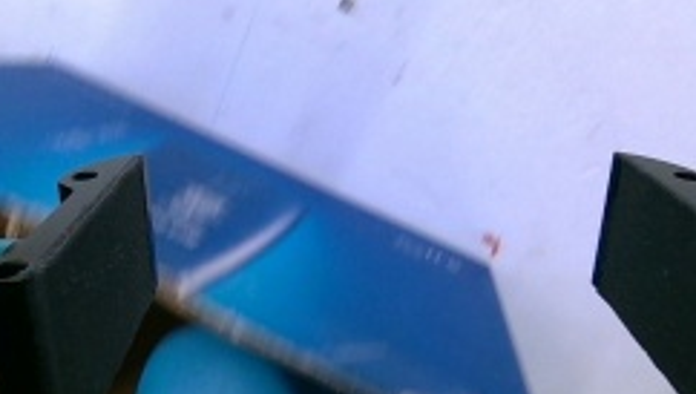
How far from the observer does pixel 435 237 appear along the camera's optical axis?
1.009 ft

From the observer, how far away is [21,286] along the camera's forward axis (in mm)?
66

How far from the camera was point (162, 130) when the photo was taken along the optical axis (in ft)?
0.909

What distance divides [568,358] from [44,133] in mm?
257

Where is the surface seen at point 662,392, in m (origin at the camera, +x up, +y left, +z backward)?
(-0.095, -0.154, -0.313)

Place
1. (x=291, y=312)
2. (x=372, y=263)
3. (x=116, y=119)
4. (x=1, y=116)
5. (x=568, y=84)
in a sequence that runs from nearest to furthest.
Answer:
1. (x=291, y=312)
2. (x=1, y=116)
3. (x=372, y=263)
4. (x=116, y=119)
5. (x=568, y=84)

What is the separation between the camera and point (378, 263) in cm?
24.2

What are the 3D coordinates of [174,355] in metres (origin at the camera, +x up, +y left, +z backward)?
(-0.045, 0.050, -0.177)

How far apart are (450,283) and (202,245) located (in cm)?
11.3

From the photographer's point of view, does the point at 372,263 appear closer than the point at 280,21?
Yes

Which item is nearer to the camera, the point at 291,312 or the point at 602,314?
the point at 291,312

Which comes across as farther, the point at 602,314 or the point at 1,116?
the point at 602,314

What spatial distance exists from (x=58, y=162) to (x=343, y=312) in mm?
100

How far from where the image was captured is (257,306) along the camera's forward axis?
169 mm

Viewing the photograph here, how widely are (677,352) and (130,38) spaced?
28.1 cm

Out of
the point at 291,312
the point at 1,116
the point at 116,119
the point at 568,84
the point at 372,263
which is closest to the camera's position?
the point at 291,312

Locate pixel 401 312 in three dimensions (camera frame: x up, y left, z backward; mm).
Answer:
(-38, -17, -208)

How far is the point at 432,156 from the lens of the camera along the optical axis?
11.83 inches

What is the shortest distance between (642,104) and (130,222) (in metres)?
0.261

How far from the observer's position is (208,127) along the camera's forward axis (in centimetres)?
30.5

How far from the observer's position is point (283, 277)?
19.3cm

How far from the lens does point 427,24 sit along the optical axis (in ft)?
0.948

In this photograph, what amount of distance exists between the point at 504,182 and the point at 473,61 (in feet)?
0.194
